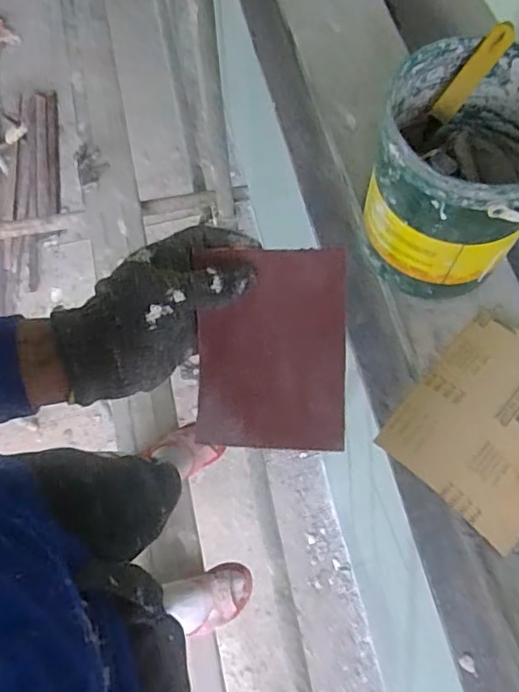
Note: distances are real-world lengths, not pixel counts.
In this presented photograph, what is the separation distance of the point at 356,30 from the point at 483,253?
15.57 inches

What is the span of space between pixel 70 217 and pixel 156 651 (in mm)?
1411

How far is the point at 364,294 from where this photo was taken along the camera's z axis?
2.992ft

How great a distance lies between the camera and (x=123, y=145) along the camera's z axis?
182.1 centimetres

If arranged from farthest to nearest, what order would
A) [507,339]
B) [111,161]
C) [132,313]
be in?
1. [111,161]
2. [507,339]
3. [132,313]

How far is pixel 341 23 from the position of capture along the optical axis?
75.2 centimetres

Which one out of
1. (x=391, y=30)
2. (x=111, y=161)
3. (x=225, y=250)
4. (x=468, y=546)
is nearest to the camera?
(x=225, y=250)

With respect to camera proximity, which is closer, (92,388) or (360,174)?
(92,388)

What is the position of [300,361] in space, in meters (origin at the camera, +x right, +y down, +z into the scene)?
(0.029, 0.011, 0.397)

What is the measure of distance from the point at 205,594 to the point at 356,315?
0.690 meters

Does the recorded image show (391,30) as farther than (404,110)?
Yes

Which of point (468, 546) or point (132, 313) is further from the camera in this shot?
point (468, 546)

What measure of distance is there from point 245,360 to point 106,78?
179.4cm

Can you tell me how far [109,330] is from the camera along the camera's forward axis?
362 mm

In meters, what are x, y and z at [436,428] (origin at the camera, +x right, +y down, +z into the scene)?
(0.178, 0.083, 0.567)

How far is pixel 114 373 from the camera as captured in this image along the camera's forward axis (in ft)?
1.241

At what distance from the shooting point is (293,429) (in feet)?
1.296

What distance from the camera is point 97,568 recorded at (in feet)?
1.521

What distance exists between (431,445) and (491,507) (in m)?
0.077

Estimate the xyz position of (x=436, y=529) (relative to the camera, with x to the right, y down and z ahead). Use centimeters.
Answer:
(24.1, 24.9, 78.1)

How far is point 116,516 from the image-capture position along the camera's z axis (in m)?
0.630

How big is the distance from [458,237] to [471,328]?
0.143 meters

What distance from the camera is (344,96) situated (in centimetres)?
72.4
